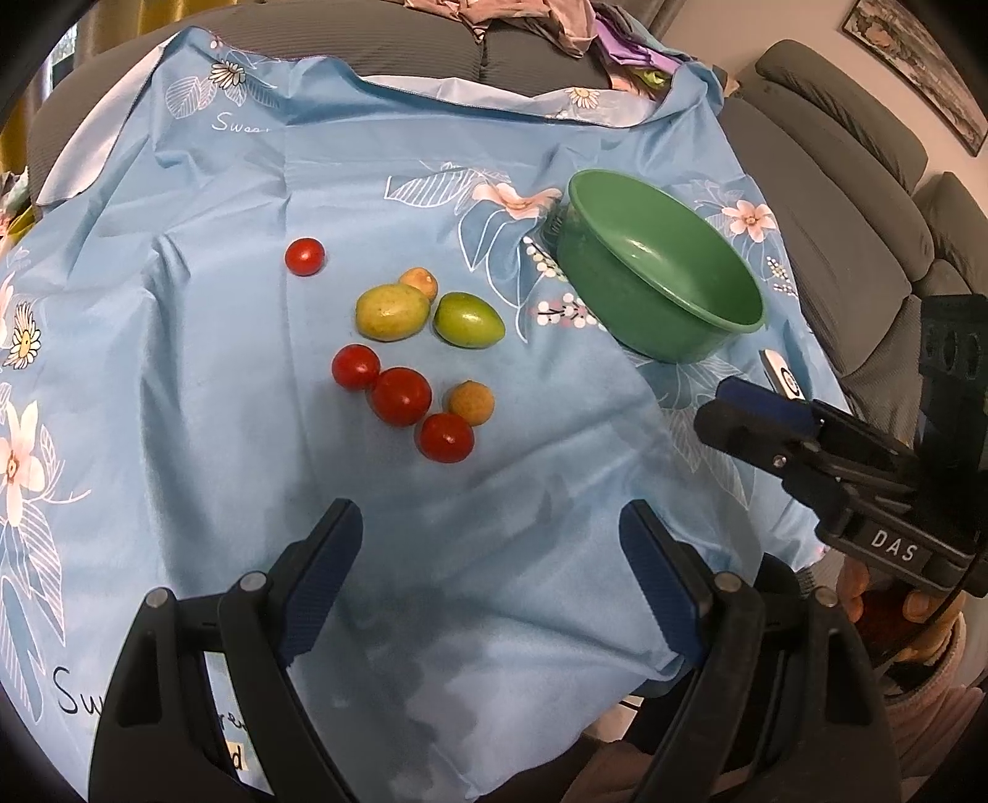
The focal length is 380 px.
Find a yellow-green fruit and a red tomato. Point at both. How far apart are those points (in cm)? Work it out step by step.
Yellow-green fruit: at (389, 311), depth ≈ 20.6 cm
Red tomato: at (399, 397), depth ≈ 18.6 cm
Difference in the image plane ≈ 5.1 cm
Depth difference = 20.6 − 18.6 = 2.0 cm
Total distance = √(difference in the image plane² + depth difference²) = √(5.1² + 2.0²) = 5.5 cm
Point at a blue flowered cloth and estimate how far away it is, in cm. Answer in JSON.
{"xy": [180, 436], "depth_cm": 15.0}
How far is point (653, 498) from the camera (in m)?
0.206
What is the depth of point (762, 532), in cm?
23.7
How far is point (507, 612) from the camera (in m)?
0.155
